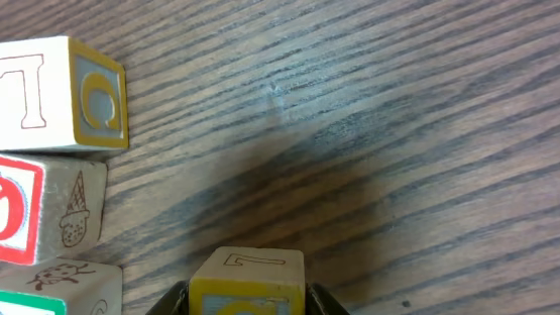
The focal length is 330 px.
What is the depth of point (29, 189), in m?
0.090
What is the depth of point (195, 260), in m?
0.115
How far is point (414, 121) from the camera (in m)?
0.101
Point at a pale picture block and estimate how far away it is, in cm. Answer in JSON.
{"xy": [246, 284], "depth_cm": 7.9}
